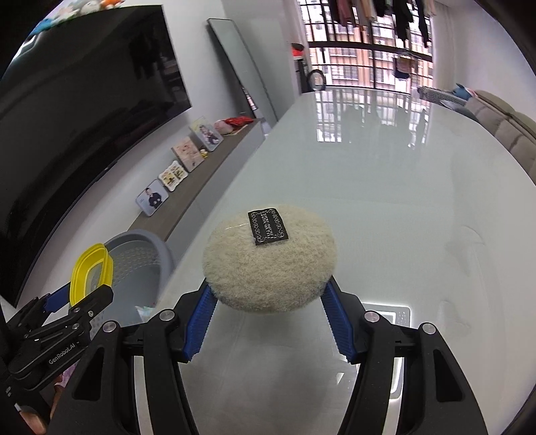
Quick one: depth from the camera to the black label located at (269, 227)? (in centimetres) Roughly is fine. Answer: 10
